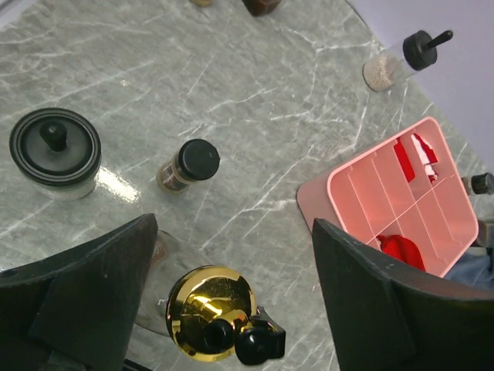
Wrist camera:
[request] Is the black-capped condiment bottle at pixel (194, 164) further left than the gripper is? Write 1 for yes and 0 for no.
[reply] 1
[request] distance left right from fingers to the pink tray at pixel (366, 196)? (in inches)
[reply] right: 8
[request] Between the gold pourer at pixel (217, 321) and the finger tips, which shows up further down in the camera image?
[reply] the gold pourer at pixel (217, 321)
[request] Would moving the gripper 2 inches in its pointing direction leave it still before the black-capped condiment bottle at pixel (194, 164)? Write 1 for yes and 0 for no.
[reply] 1
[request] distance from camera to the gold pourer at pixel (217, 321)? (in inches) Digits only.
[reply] 4
